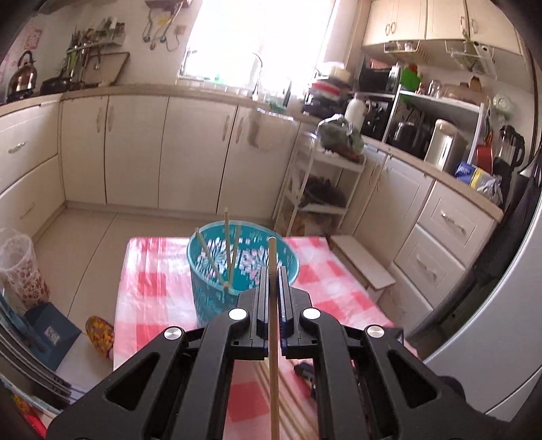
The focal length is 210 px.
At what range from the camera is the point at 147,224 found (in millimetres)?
1095

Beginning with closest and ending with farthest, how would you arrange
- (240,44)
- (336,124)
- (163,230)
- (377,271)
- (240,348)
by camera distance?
(240,348) → (377,271) → (336,124) → (163,230) → (240,44)

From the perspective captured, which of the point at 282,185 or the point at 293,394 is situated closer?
the point at 293,394

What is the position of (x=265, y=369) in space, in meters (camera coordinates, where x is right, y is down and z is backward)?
(-0.006, 0.220, -0.250)

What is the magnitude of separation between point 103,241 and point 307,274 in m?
1.063

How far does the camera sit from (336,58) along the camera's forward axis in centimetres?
134.6

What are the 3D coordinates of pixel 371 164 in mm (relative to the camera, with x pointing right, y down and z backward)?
(572, -313, -1046)

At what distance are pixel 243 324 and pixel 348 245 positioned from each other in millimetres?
999

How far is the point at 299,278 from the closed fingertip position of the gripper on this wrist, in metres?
0.337

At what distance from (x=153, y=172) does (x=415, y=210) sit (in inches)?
53.36

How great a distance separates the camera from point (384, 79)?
3.695ft

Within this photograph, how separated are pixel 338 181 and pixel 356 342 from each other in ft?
4.428

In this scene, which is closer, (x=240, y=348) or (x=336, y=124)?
(x=240, y=348)

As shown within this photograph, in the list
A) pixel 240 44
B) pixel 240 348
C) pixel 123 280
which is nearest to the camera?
pixel 240 348

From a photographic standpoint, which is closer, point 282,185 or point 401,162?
point 401,162

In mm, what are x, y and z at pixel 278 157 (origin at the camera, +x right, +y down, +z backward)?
(52, -359, -1169)

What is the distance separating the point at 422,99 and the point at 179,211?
5.437 feet

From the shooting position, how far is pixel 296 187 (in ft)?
3.815

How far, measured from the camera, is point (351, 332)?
0.070 metres

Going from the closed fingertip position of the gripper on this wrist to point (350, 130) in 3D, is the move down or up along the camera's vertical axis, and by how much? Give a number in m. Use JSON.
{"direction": "up", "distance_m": 0.479}

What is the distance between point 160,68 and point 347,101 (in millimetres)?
1436

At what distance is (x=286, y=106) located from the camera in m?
1.410

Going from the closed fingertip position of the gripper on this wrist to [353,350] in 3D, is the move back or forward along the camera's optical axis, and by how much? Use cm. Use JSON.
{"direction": "back", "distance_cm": 6.9}

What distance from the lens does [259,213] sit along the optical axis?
135.6cm

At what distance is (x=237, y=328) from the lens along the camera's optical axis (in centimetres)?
7.0

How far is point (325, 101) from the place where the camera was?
130.5cm

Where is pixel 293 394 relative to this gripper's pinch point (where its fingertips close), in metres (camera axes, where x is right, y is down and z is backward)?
(0.035, 0.215, -0.088)
